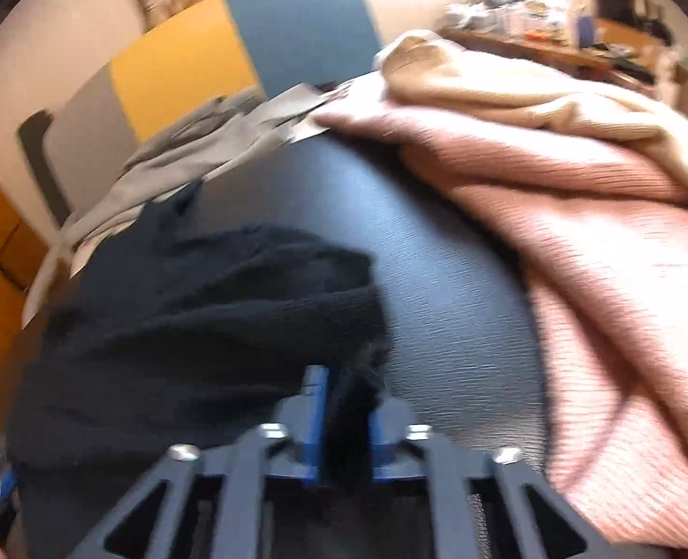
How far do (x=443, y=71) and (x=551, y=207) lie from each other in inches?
6.03

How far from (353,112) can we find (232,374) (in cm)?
27.2

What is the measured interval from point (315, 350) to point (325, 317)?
1.7cm

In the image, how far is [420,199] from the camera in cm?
20.3

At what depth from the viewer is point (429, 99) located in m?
0.203

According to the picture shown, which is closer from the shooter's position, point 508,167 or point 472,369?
point 472,369

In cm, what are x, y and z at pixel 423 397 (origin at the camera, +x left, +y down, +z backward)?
(-3.6, 5.4, -12.3)

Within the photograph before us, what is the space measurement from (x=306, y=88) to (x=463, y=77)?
51.9 cm

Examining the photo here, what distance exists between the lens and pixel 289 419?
0.277 ft

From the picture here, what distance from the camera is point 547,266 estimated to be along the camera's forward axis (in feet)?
0.415

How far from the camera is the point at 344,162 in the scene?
0.257 metres

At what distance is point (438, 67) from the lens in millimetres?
196

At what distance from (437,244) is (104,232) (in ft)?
2.595

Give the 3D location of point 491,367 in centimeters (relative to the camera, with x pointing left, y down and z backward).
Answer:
(-7.0, 4.1, -12.2)

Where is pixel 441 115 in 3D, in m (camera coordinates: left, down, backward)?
(-0.071, -0.122, -0.184)

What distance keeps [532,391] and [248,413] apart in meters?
0.135

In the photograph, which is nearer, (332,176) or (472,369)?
(472,369)

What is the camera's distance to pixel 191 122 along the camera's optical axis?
567 mm

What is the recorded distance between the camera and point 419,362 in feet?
0.439

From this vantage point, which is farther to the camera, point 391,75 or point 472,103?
point 391,75

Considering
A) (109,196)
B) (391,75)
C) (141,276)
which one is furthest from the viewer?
(109,196)

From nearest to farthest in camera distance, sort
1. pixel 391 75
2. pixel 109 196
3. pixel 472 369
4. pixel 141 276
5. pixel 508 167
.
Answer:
pixel 472 369
pixel 508 167
pixel 141 276
pixel 391 75
pixel 109 196

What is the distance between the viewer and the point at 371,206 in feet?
0.688
